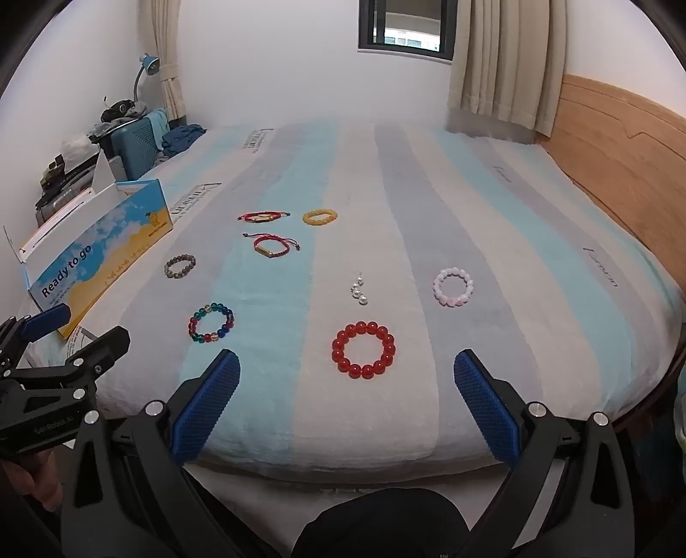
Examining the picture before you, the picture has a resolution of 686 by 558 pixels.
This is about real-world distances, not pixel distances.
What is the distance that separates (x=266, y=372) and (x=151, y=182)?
17.11 inches

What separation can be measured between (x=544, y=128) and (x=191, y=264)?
1669 millimetres

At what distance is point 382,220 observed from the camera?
0.511 m

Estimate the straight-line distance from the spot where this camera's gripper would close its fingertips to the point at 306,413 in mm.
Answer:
157

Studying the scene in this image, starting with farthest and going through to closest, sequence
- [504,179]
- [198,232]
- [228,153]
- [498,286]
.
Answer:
[228,153] > [504,179] > [198,232] > [498,286]

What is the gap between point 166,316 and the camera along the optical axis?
308 millimetres

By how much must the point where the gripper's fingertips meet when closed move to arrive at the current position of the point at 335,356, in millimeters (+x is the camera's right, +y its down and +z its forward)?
(-18, 48, 155)

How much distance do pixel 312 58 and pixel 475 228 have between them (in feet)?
3.736

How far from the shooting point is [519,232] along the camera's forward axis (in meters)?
0.516

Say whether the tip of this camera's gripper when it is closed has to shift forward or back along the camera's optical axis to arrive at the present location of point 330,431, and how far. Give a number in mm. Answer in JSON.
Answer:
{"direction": "forward", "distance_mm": 104}

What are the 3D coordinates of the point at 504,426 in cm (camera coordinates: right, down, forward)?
(4.7, 4.4, 6.1)

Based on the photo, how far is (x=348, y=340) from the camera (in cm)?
30.6

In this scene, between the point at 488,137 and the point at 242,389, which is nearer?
the point at 242,389

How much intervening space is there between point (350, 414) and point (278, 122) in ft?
4.511

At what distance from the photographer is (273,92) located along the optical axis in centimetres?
104.8

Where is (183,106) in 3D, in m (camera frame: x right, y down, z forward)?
(-0.911, -0.943, 0.990)

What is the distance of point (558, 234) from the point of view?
0.523 metres

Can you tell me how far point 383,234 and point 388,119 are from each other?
3.344ft

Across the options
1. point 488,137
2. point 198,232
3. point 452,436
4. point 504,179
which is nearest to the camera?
point 452,436

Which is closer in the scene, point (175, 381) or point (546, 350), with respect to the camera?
point (175, 381)

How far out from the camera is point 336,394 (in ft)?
0.844

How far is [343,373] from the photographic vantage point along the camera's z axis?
0.275 meters

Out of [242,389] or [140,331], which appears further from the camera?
[140,331]

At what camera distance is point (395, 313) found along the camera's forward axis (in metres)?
0.339

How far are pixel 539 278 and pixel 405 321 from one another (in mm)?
290

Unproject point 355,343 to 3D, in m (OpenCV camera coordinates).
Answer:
(0.006, 0.074, 0.303)

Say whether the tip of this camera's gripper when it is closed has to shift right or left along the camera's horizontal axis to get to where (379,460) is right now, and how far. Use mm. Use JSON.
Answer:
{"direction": "right", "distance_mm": 30}
